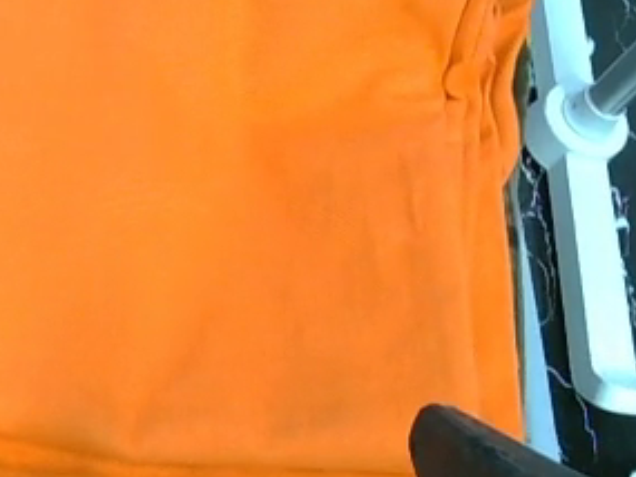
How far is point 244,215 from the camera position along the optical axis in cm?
35.0

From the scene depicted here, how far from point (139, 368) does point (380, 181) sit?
122 mm

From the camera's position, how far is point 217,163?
0.36 meters

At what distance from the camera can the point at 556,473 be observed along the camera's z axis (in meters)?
0.11

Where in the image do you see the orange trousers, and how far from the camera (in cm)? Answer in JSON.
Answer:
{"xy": [152, 190], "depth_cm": 34.3}

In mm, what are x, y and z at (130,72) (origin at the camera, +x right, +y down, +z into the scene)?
(-78, -69, 360)

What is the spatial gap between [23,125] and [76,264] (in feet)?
0.20

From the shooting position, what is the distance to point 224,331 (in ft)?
1.07

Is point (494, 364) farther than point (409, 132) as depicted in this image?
No

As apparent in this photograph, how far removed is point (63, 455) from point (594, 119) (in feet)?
1.27

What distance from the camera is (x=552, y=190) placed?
567 mm

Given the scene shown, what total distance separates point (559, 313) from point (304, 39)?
248mm

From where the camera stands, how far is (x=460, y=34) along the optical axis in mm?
396

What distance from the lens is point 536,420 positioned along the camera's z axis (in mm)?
363

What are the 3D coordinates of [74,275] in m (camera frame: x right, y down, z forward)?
(-0.091, 0.014, 0.318)

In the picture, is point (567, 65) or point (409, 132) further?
point (567, 65)

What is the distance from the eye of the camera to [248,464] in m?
0.31

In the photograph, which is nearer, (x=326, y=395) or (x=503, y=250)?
(x=326, y=395)
